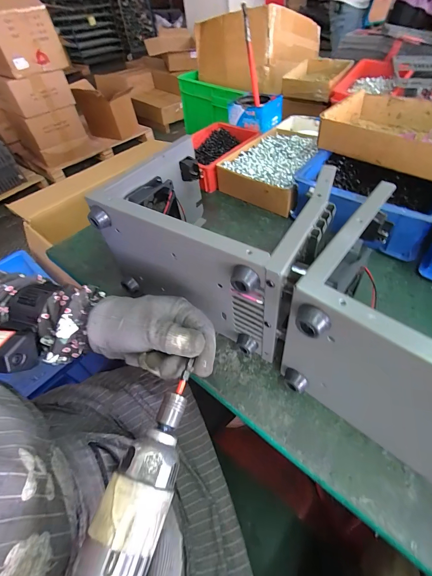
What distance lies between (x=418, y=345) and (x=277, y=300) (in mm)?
103

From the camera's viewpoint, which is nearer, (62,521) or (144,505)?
(144,505)

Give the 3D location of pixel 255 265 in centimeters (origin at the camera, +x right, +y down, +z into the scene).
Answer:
(3.1, -1.9, 22.0)

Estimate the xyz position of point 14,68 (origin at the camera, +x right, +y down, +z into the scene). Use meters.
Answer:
(-1.356, -1.495, 1.859)

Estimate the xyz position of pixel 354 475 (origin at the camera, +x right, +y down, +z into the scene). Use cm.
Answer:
(12.1, 16.0, 25.8)

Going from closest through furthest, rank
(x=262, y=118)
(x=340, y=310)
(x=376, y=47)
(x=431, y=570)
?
(x=340, y=310) < (x=431, y=570) < (x=262, y=118) < (x=376, y=47)

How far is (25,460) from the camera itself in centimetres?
22.1

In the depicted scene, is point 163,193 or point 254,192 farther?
point 254,192

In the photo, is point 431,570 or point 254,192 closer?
point 431,570

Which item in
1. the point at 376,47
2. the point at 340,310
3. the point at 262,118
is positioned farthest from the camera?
the point at 376,47

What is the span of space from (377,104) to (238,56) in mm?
666

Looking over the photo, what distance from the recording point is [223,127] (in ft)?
2.077

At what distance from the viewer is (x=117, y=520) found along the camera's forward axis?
183mm

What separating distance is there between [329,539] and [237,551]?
54.9 cm

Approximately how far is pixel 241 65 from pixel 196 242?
3.372 ft

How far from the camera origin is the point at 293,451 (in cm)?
27.3

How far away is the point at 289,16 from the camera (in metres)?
0.880

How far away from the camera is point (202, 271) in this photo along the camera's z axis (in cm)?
27.3

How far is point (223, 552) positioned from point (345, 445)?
0.238 m

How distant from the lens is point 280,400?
300 mm

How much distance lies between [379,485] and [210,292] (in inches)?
8.71

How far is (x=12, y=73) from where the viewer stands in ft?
6.087

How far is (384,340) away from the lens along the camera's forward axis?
6.80 inches
